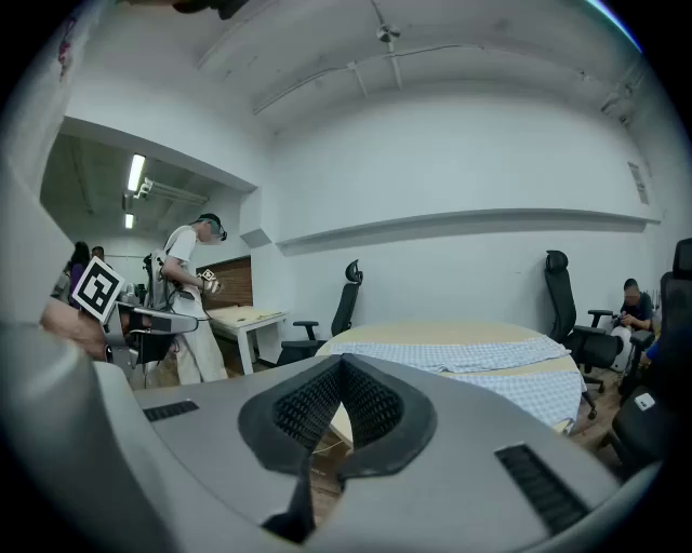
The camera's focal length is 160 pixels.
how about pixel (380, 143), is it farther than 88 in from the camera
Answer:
Nope.
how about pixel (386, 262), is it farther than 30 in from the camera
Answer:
Yep.
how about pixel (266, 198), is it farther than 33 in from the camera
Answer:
Yep.
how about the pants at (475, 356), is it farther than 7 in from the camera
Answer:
Yep.
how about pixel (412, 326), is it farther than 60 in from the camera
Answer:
Nope.
